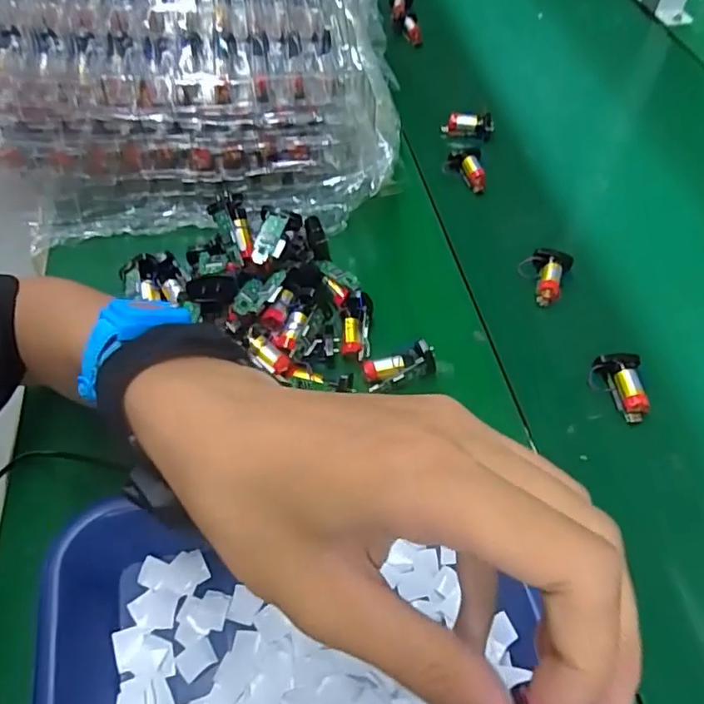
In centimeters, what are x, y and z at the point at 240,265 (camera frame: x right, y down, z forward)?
(-8.5, -6.5, 43.3)

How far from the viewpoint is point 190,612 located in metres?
0.32

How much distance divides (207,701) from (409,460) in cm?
23.0

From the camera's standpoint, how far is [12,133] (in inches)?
16.88

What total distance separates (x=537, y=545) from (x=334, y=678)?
0.696 ft

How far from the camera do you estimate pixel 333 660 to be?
29.9 centimetres

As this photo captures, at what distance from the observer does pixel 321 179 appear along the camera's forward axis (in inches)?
18.85

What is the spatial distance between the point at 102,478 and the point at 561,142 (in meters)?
0.96

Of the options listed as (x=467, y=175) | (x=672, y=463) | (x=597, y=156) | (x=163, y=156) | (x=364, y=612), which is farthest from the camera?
(x=597, y=156)

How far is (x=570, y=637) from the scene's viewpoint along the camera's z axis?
12.9cm

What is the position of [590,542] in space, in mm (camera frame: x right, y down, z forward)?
(54, 43, 129)

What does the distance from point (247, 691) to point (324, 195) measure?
0.36m

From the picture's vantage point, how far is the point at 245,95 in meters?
0.43

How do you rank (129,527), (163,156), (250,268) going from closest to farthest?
(129,527), (250,268), (163,156)

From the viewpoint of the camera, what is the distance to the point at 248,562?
0.16m

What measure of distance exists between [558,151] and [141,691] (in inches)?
39.78

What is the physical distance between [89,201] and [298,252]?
0.19 meters

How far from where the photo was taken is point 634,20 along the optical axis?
2.701ft

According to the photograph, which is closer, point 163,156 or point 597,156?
point 163,156

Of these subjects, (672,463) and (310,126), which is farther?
(672,463)

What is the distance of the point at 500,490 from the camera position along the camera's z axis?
13.4cm

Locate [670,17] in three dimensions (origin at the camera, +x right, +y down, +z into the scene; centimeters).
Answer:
(43.0, -45.3, 77.2)
